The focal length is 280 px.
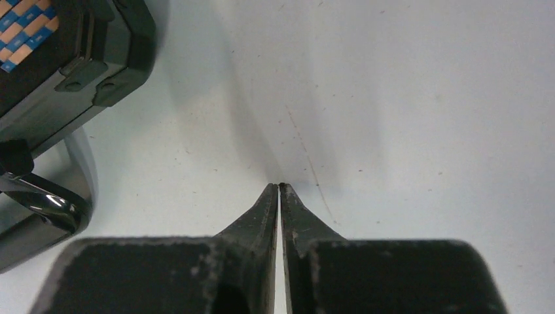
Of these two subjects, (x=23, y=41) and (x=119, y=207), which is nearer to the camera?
(x=23, y=41)

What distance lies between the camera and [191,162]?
6.46 inches

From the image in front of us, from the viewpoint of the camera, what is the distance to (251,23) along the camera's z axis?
0.473 feet

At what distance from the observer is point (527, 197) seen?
0.124 metres

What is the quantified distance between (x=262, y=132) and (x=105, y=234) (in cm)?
13.6

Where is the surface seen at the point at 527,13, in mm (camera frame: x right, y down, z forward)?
(101, -59, 114)

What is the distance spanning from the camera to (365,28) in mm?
130

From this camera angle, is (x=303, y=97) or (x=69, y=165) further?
(x=69, y=165)

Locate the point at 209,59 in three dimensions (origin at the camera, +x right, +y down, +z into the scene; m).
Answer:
(-0.038, -0.054, 0.153)

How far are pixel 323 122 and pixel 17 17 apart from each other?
0.445 feet

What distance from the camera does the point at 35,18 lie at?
0.370 feet

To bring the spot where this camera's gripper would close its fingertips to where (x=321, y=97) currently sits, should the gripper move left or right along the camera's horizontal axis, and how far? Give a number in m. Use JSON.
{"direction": "right", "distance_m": 0.021}

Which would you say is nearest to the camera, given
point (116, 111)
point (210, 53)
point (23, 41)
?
point (23, 41)

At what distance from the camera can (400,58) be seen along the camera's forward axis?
0.129 m

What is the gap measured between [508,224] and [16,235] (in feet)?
0.958

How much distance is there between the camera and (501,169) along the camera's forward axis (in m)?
0.125

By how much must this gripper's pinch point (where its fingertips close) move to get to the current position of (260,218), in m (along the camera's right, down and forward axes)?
(-0.007, 0.005, -0.046)

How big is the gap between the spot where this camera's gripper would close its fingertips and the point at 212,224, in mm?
48

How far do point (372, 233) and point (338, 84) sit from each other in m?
0.077

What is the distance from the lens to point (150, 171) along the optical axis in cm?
17.3

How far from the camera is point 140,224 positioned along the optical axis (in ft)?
0.597

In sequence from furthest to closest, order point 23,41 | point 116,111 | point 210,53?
point 116,111
point 210,53
point 23,41

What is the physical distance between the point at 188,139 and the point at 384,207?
0.372 feet

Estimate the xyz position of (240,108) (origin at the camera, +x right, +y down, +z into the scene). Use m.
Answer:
(-0.021, -0.027, 0.151)

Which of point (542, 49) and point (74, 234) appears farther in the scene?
point (74, 234)

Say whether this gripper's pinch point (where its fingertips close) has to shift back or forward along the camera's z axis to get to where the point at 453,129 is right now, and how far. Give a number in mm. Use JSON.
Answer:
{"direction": "back", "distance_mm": 22}

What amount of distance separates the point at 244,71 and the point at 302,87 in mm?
33
